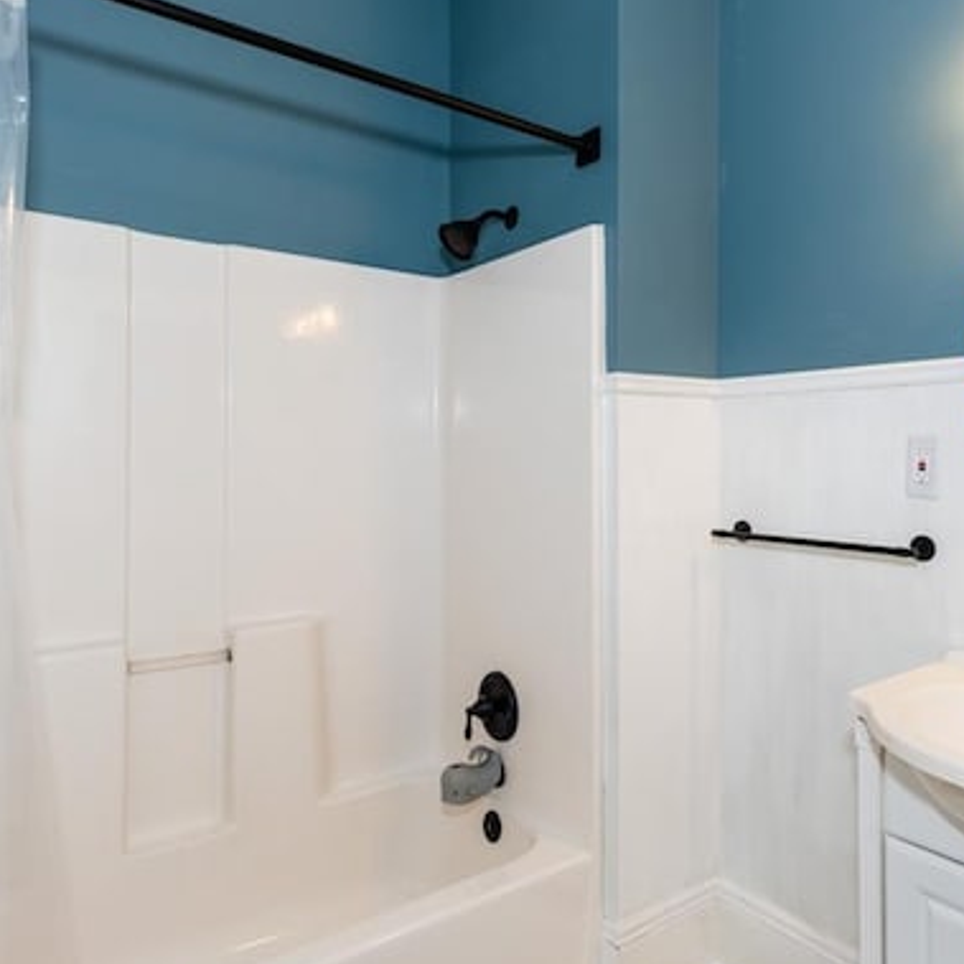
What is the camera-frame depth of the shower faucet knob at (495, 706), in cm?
193.3
